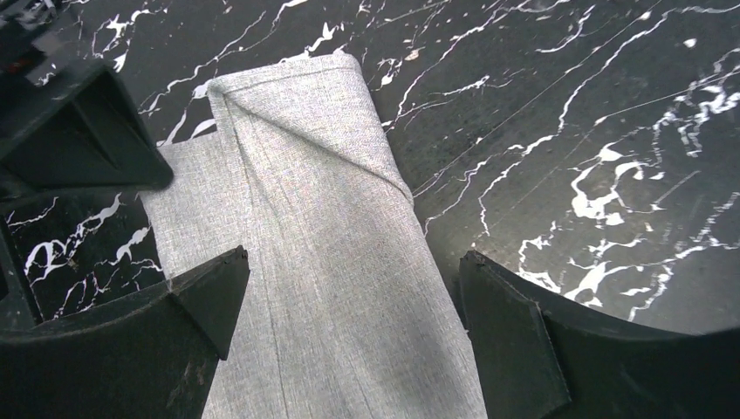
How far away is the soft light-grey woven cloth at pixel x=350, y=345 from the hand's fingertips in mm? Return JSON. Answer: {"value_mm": 74}
